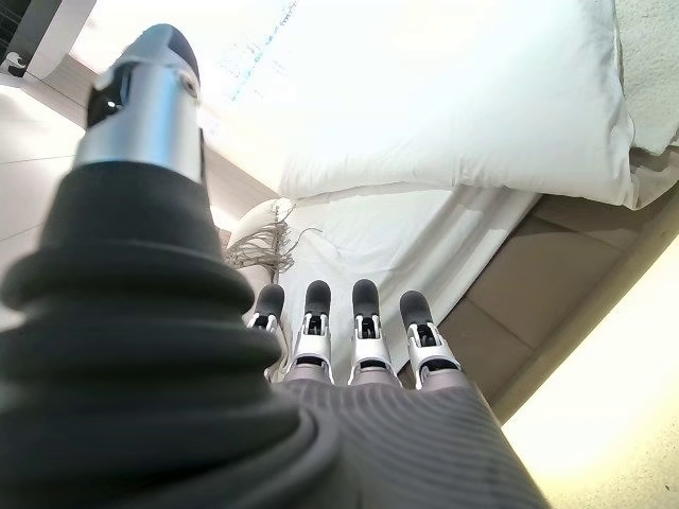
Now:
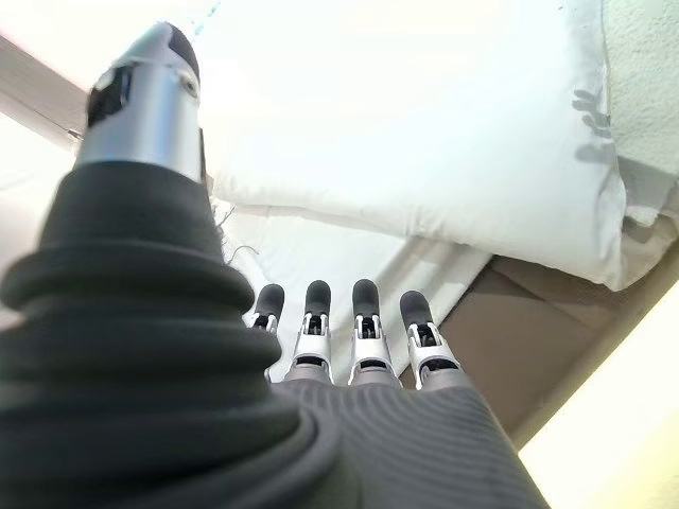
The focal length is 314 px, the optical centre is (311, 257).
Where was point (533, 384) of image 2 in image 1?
[568, 302]
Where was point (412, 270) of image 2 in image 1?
[458, 217]
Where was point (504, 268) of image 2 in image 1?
[543, 213]
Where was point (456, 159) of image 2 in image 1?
[492, 116]
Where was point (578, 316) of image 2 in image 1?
[608, 241]
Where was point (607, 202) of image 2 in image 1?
[618, 133]
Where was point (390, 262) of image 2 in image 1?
[439, 210]
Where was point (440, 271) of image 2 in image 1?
[484, 219]
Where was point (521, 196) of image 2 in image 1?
[546, 137]
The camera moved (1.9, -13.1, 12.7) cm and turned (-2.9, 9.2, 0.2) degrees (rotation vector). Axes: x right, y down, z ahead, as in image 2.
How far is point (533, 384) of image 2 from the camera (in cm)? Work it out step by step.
In image 1: (568, 302)
Lens distortion: small
Without the rotation = (568, 302) rotated by (2.9, -9.2, -0.2) degrees = (492, 281)
Parallax in y = 281 - 384 = -103 px
Pixels from centre = 281 - 257 = 24 px
Depth = (focal length × move down - pixels from centre × move ahead) / parallax = (314 × (-13.1) - 24 × 12.7) / (-103) = (-4113.4 - 304.8) / (-103) = -4418.2 / (-103) = 42.9 cm
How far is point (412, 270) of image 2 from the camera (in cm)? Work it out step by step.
In image 1: (458, 217)
Lens distortion: small
Without the rotation = (458, 217) rotated by (2.9, -9.2, -0.2) degrees = (401, 203)
Parallax in y = 203 - 270 = -67 px
Pixels from centre = 203 - 257 = -54 px
Depth = (focal length × move down - pixels from centre × move ahead) / parallax = (314 × (-13.1) - (-54) × 12.7) / (-67) = (-4113.4 - (-685.8)) / (-67) = -3427.6 / (-67) = 51.2 cm
